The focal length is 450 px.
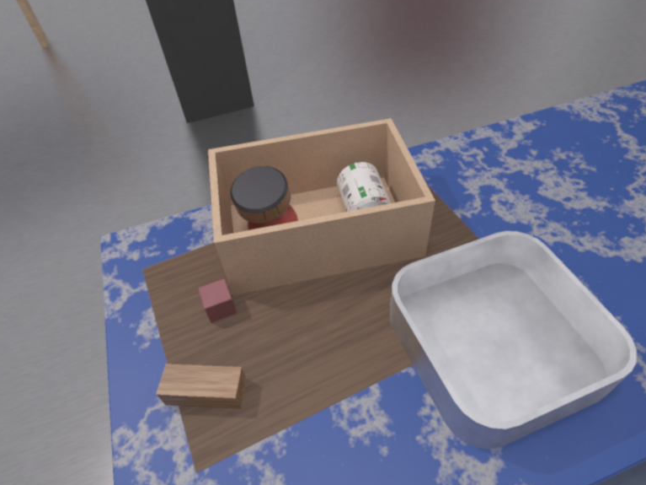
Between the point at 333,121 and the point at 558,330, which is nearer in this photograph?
the point at 558,330

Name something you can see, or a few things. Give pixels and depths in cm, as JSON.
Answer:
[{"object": "can", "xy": [260, 194], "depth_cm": 65.0}, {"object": "bin", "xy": [506, 337], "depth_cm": 60.5}, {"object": "block", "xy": [217, 300], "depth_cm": 62.9}]

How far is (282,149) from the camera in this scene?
736mm

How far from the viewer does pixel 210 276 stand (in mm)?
706

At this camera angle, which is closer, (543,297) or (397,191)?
(543,297)

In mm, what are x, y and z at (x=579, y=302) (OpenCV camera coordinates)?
(330, 77, 584)

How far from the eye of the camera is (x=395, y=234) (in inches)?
25.72

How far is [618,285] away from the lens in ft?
2.14

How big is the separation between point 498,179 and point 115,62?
243.2cm

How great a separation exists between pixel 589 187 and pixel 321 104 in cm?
155.1

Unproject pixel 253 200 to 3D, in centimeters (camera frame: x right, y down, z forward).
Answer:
(-9.8, -6.0, 64.6)

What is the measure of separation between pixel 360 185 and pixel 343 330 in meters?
0.23

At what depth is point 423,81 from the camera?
2231mm

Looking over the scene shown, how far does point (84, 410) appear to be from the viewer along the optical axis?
4.082ft

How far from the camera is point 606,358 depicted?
0.56m

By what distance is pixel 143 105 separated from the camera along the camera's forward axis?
7.338 ft

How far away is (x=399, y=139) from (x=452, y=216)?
160 mm

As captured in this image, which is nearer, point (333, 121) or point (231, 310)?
point (231, 310)
